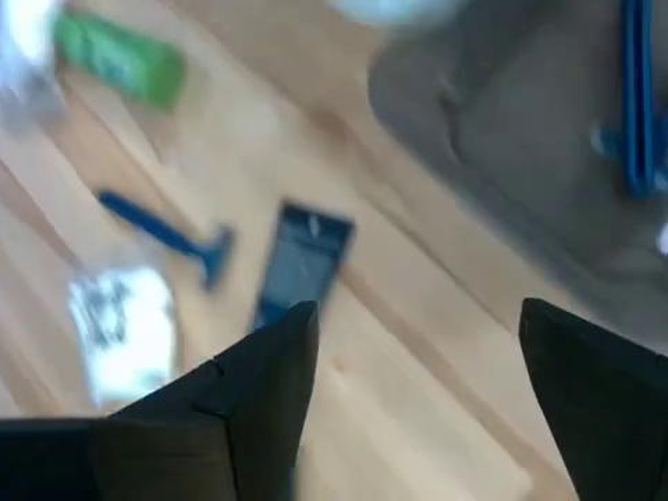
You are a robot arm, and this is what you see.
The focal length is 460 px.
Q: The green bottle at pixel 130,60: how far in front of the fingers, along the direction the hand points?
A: 7.7 inches from the fingertips.
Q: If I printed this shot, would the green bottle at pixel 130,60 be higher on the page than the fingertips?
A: Yes.
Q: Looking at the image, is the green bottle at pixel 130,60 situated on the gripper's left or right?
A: Left.
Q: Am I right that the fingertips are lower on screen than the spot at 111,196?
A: Yes.
